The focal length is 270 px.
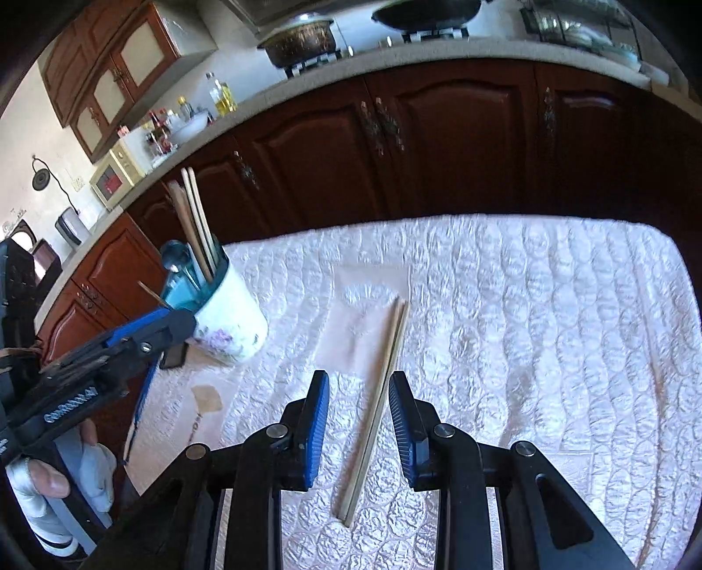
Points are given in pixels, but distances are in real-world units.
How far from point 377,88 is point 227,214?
679 mm

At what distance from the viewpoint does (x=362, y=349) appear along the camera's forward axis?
299 mm

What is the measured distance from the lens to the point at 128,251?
948mm

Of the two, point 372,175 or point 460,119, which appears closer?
point 460,119

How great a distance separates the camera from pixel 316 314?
353 millimetres

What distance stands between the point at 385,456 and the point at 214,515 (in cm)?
19.7

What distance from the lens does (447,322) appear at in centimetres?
28.1

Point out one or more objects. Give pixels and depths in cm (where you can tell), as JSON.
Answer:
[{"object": "microwave", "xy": [116, 176]}, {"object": "counter", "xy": [549, 333], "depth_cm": 22.6}]

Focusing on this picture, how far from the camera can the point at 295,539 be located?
18.5 cm

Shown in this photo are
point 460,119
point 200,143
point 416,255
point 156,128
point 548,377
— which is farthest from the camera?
point 156,128

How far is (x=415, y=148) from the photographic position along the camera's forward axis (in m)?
0.594

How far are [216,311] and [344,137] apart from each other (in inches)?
22.67

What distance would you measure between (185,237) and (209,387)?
0.954 m

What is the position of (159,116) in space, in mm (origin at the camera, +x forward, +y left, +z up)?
(813, 959, 962)

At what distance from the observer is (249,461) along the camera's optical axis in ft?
0.210

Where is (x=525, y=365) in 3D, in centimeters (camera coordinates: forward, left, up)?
(22.2, -16.9, -5.4)

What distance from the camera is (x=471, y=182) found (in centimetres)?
63.0

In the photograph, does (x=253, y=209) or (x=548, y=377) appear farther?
(x=253, y=209)
